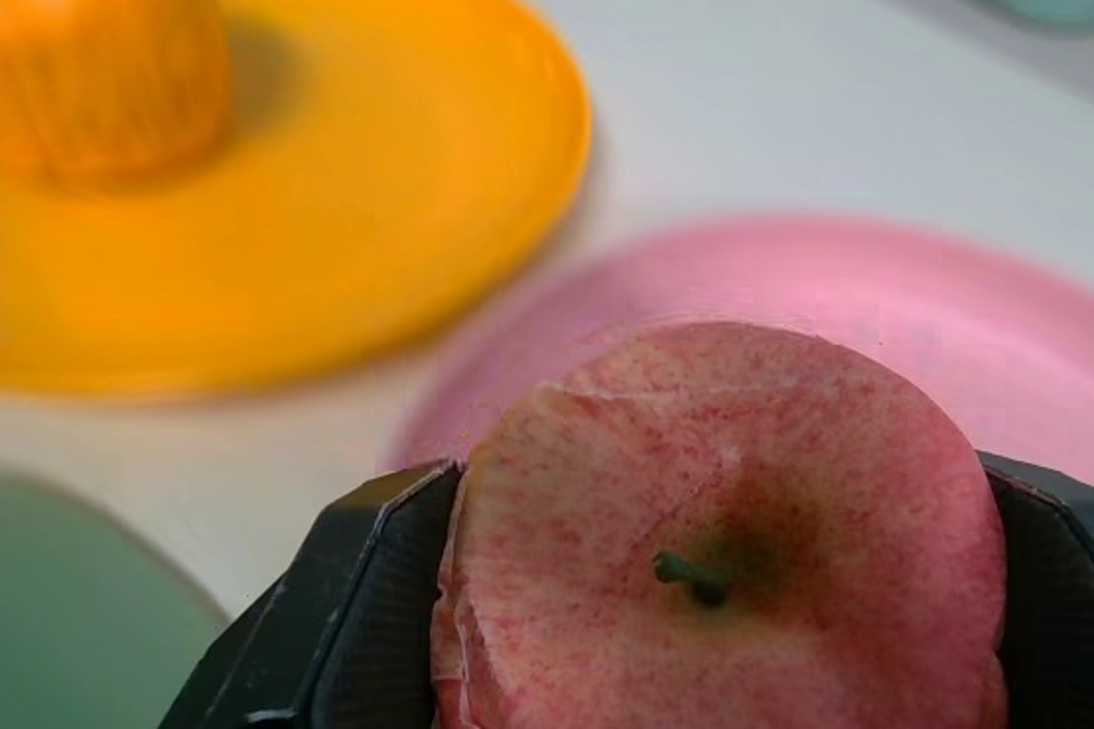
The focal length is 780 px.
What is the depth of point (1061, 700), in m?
0.070
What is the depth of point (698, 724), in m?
0.068
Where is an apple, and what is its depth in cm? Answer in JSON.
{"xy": [720, 607], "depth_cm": 7.7}
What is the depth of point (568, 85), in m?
0.236
